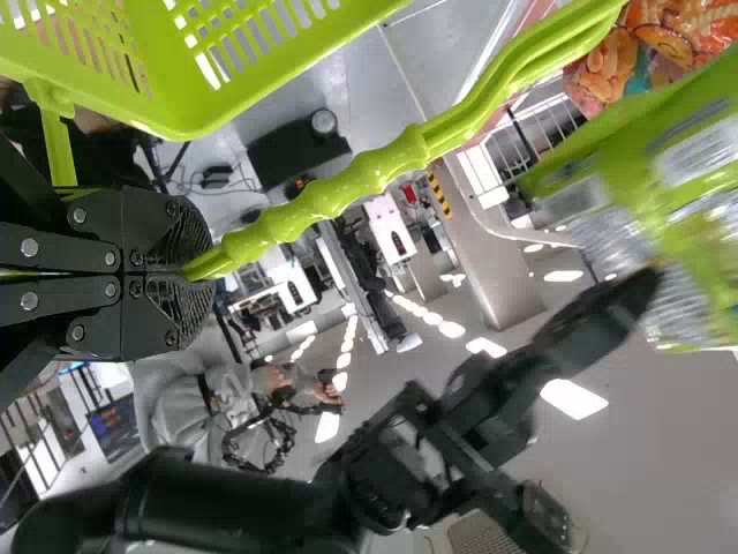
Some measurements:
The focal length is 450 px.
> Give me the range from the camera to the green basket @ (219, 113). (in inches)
13.4 inches.
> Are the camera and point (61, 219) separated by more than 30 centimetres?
No.
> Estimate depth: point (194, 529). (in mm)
377 millimetres.
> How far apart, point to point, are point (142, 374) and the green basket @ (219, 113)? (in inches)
63.1 inches.
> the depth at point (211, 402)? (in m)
1.727 metres.
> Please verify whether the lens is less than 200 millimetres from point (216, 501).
No.
